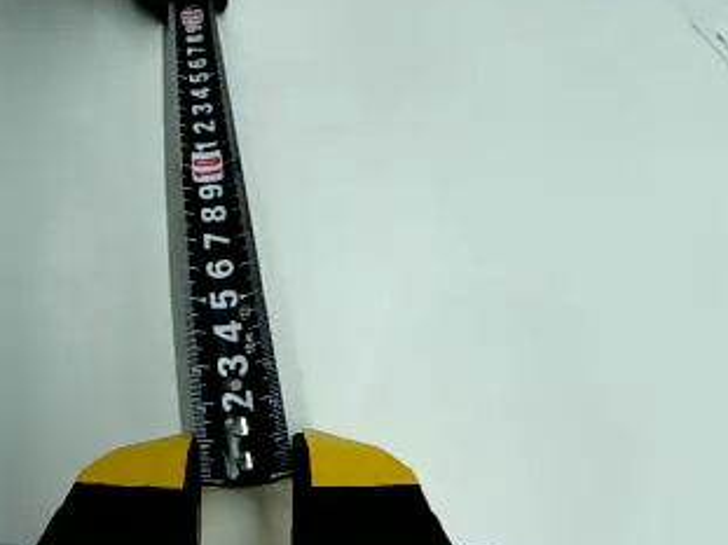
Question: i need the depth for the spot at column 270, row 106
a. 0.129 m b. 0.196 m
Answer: b

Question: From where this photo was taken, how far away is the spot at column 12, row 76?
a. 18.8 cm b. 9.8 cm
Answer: a

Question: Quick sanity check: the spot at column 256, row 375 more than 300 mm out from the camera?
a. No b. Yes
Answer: a

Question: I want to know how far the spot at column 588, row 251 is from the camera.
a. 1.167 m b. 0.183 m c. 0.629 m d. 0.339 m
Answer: b

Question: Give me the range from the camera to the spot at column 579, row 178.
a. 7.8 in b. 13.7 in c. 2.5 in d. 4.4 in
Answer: a

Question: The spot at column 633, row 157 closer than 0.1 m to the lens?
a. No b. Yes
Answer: a

